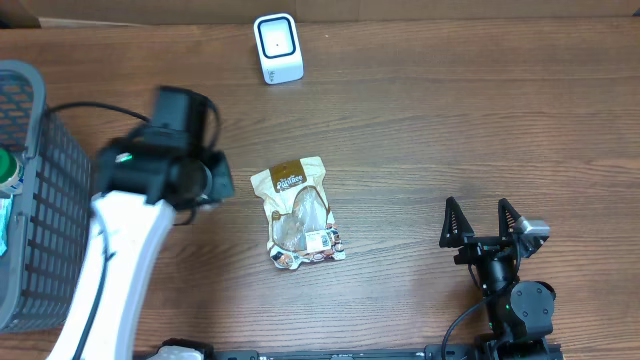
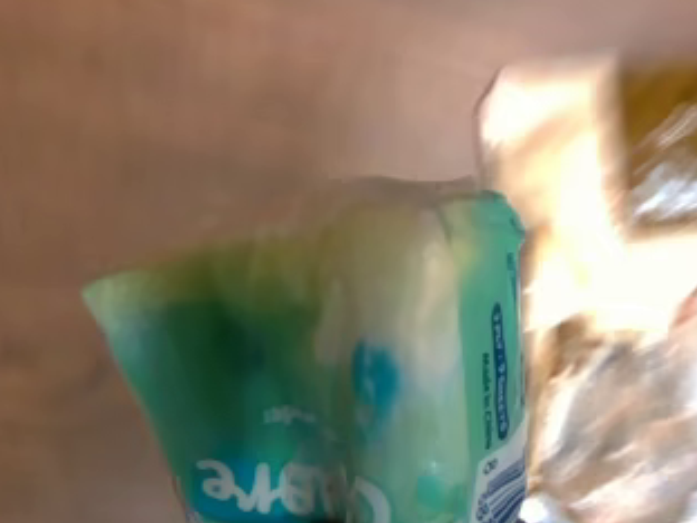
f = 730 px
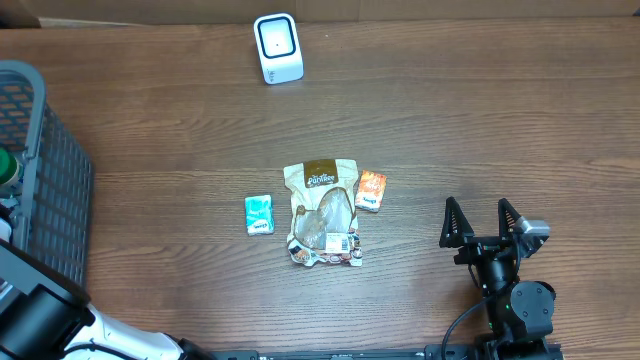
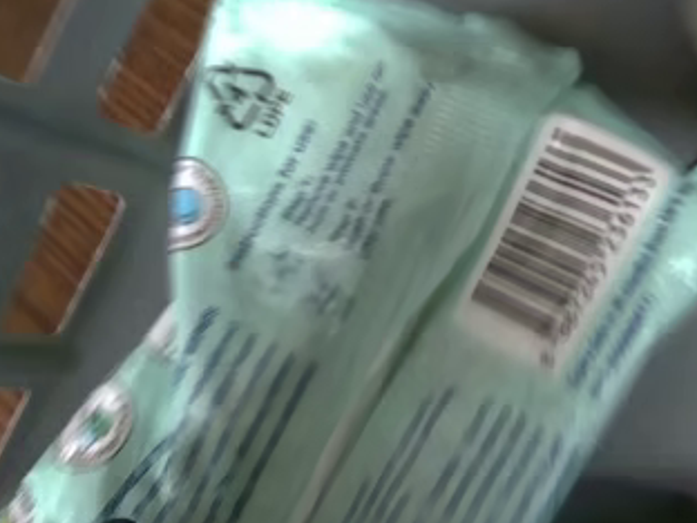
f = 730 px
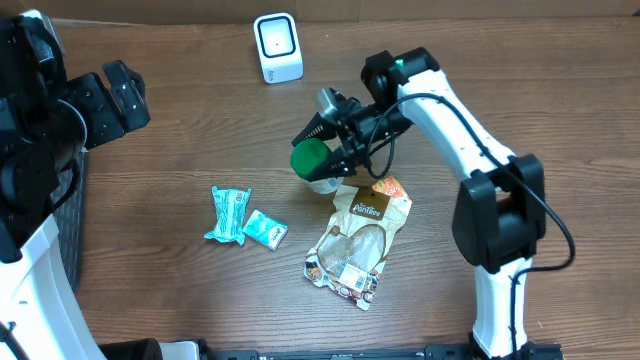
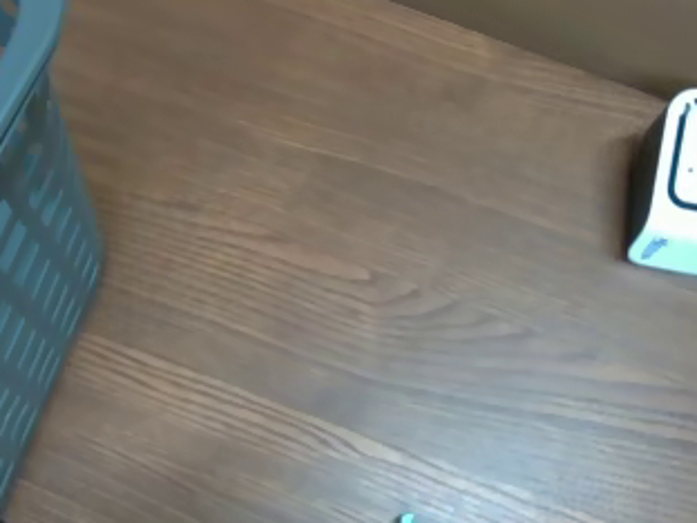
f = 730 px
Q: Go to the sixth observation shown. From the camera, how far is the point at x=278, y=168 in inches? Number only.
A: 23.6
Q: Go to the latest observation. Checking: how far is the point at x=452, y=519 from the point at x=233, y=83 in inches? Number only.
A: 15.5
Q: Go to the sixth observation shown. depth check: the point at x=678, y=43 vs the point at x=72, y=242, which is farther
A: point at x=678, y=43
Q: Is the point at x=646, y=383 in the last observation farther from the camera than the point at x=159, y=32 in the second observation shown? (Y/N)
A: Y
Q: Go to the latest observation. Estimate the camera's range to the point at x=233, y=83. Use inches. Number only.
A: 24.7
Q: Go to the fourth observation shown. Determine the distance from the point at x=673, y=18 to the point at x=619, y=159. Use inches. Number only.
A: 1.3
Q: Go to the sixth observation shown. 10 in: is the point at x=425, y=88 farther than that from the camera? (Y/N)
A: Y
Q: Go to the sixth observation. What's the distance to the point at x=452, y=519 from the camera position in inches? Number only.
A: 19.8
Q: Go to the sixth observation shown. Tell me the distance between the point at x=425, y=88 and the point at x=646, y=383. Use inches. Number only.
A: 12.1
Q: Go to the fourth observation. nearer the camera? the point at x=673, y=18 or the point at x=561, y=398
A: point at x=561, y=398
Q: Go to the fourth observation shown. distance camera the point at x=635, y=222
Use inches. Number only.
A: 3.1
